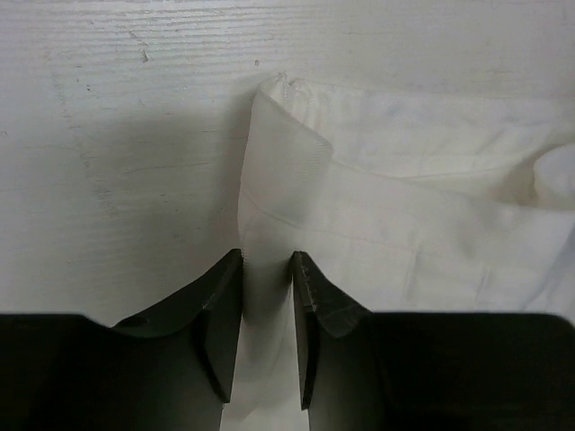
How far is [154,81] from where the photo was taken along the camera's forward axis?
0.133 meters

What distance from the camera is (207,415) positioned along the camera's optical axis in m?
0.084

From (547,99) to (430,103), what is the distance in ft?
0.253

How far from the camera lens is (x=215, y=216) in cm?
15.8

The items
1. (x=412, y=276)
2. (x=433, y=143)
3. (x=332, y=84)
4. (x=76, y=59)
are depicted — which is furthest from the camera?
(x=412, y=276)

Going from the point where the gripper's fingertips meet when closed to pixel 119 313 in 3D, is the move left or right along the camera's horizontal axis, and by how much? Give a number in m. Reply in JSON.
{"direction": "left", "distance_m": 0.068}

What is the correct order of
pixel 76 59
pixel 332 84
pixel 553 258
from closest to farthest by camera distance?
pixel 76 59 < pixel 332 84 < pixel 553 258

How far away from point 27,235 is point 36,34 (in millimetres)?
74

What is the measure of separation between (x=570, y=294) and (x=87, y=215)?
0.326 metres

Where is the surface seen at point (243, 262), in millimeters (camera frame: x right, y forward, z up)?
(-15, 142, -18)

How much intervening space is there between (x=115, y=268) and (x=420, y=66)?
0.165 m

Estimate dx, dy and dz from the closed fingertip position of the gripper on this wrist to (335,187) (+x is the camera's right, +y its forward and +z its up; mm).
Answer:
(32, 23, 32)

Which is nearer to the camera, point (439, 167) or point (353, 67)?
point (353, 67)

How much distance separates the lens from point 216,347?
0.091 metres

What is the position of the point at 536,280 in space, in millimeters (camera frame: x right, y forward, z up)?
(174, 237, -42)

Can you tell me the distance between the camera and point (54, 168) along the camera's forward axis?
13.3 cm

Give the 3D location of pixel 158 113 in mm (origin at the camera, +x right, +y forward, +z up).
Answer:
(-48, 138, 41)

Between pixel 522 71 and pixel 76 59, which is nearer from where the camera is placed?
pixel 76 59

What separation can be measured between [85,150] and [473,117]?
182 mm

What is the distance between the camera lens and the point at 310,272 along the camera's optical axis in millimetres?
113

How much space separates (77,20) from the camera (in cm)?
12.0

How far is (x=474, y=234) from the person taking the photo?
0.207 metres

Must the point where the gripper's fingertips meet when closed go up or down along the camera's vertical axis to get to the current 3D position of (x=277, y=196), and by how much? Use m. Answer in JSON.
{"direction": "up", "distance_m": 0.026}

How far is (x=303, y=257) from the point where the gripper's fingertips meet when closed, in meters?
0.023

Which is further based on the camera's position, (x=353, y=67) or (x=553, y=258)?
(x=553, y=258)

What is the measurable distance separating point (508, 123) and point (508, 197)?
4.5 cm

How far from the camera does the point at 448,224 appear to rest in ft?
0.655
